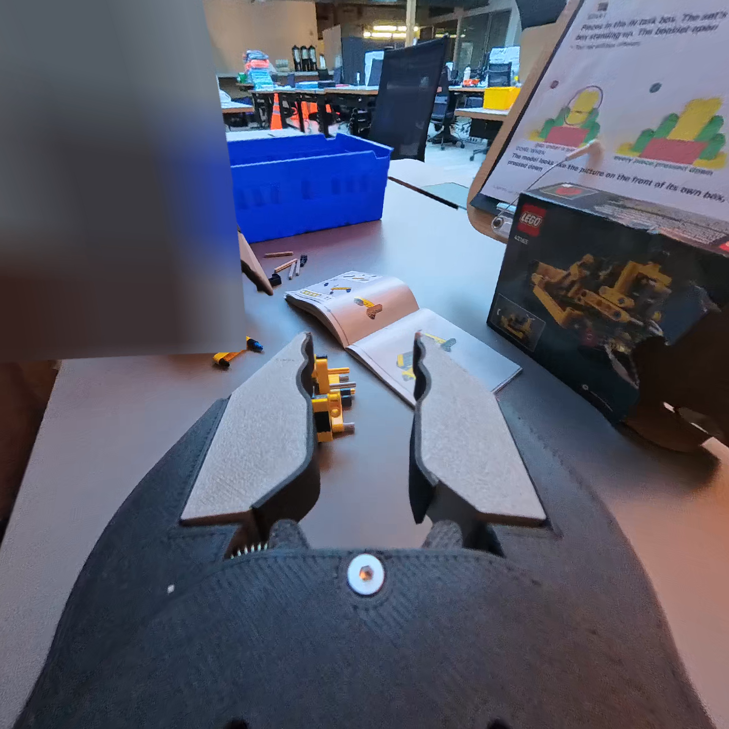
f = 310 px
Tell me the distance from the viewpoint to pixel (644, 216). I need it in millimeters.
Depth: 174 mm.
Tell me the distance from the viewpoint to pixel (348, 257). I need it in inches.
The depth is 16.9 in.
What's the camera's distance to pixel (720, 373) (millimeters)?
174 mm.
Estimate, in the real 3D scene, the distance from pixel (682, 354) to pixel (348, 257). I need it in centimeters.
Somewhere around 35.6 cm.
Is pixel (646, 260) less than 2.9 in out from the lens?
no
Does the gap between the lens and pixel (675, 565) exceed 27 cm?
no
